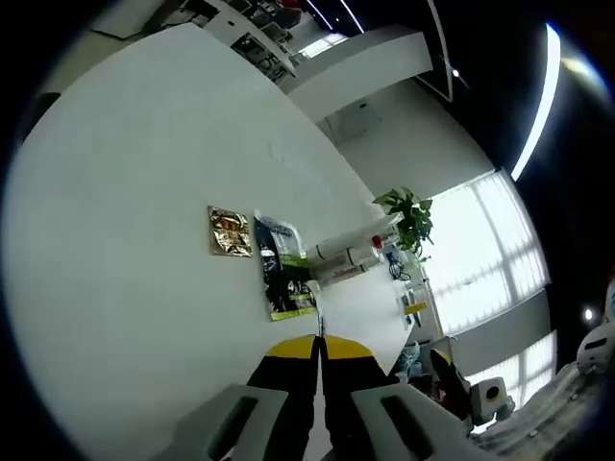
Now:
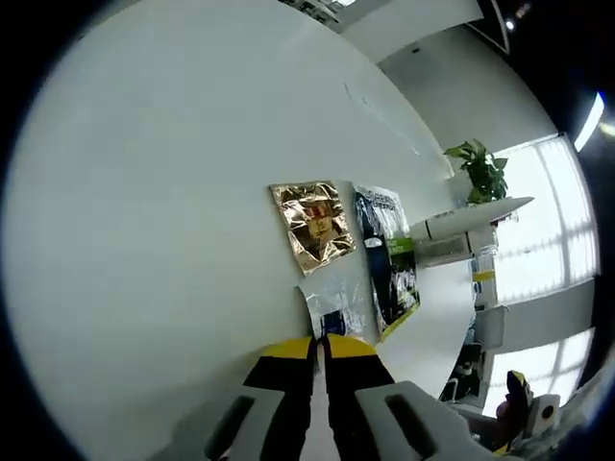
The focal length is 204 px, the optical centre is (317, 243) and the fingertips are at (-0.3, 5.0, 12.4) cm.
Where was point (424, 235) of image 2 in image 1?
[315, 255]
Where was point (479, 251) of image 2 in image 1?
[361, 263]
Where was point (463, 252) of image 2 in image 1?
[346, 264]
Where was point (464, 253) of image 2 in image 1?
[347, 264]
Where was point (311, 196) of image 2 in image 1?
[230, 218]
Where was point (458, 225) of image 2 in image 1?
[340, 244]
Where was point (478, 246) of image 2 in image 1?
[358, 258]
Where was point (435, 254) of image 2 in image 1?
[325, 269]
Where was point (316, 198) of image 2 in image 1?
[232, 219]
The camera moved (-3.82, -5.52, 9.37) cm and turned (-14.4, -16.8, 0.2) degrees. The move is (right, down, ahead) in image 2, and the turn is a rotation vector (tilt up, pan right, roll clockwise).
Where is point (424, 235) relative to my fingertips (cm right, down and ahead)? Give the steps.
In image 1: (315, 255)
Lens distortion: too large to triangulate
Depth ≈ 22.9 cm
Right of the camera ≈ 13.4 cm
Down from the camera ≈ -0.9 cm
Offset = (right, down, depth) - fingertips = (13.4, -0.9, 22.9) - (-0.3, 5.0, 12.4) = (13.7, -5.9, 10.5) cm
Would the fingertips close on that exact spot? no
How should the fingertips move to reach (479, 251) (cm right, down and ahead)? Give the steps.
In image 1: (361, 263)
Lens distortion: too large to triangulate
Depth ≈ 19.5 cm
Right of the camera ≈ 20.3 cm
Down from the camera ≈ 1.0 cm
Offset = (right, down, depth) - fingertips = (20.3, 1.0, 19.5) - (-0.3, 5.0, 12.4) = (20.6, -4.0, 7.1) cm
Would the fingertips close on that exact spot? no
